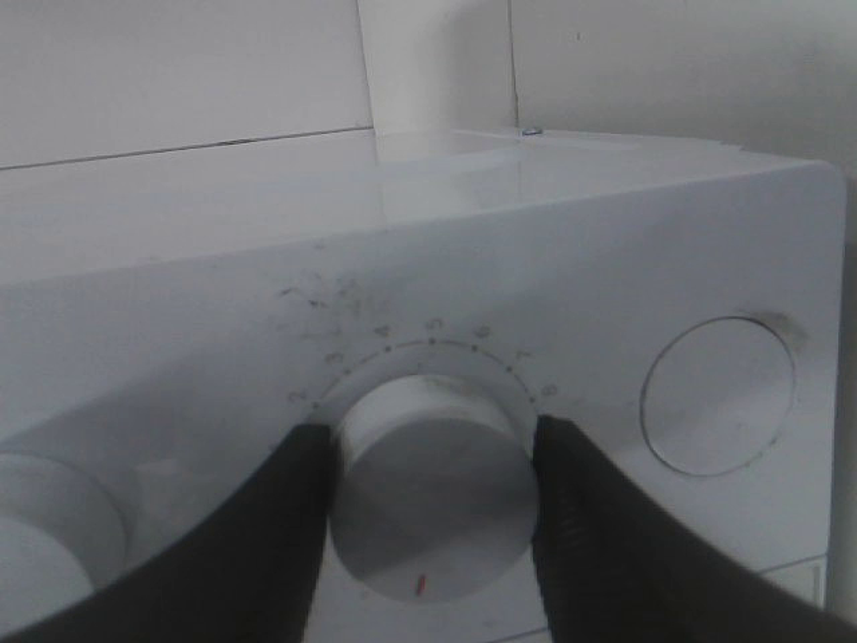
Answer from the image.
Straight-line range from the fingertips to the round button: 6 cm.
